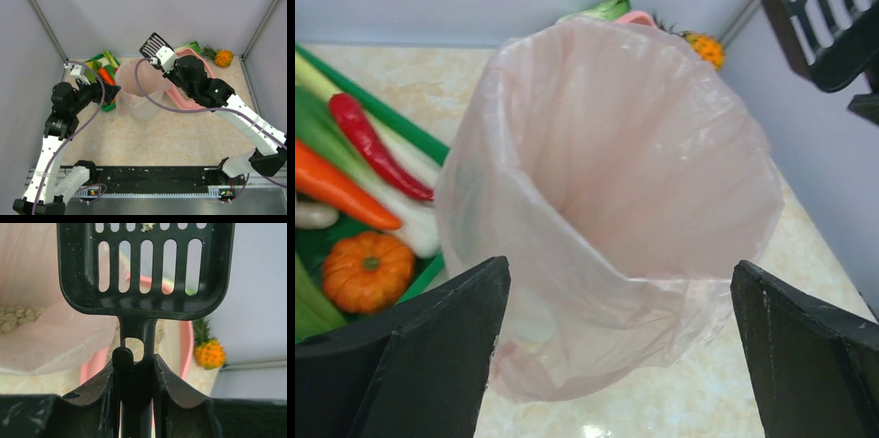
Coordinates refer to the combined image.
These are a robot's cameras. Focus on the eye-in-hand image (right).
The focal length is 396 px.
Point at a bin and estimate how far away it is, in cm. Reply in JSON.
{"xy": [615, 182], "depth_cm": 40.9}
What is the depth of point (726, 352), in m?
0.57
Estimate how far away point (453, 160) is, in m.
0.27
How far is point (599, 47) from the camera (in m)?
0.31
